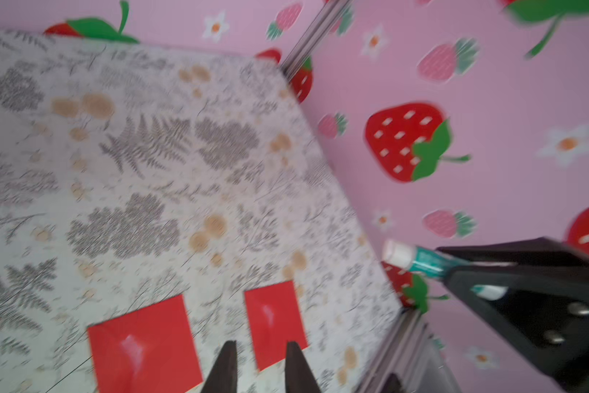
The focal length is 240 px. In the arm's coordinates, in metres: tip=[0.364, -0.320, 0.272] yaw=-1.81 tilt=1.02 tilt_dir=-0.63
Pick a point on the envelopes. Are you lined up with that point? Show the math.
Envelopes: at (145, 355)
Spot straight below the gripper: (160, 339)
Gap right in the picture ≈ -0.014 m
Gap up in the picture ≈ -0.015 m
Picture right, in the arm's axes = (cos(yaw), sin(yaw)) = (cos(-1.81), sin(-1.81)) = (-0.237, -0.972)
Picture up, in the arm's axes = (-sin(yaw), cos(yaw)) = (0.972, -0.237)
Move = gap right × picture right + gap up × picture up = -0.014 × (-0.237, -0.972) + (-0.015) × (0.972, -0.237) = (-0.011, 0.017) m
New position = tip + move = (0.364, -0.320) + (-0.011, 0.017) = (0.353, -0.303) m
Distance to move = √((-0.011)² + 0.017²) = 0.02025 m
Lined up (within 0.02 m)? 0.02025 ≥ 0.02, so no
